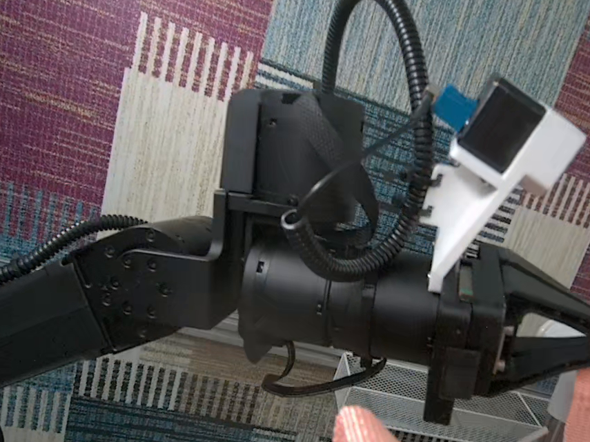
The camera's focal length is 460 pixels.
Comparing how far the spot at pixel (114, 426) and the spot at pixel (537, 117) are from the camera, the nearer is the spot at pixel (537, 117).
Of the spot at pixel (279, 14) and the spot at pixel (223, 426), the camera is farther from the spot at pixel (223, 426).
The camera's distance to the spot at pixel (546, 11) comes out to six hundred one millimetres.
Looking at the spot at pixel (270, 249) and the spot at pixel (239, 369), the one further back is the spot at pixel (239, 369).
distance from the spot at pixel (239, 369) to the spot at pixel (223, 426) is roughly ninety-two millimetres
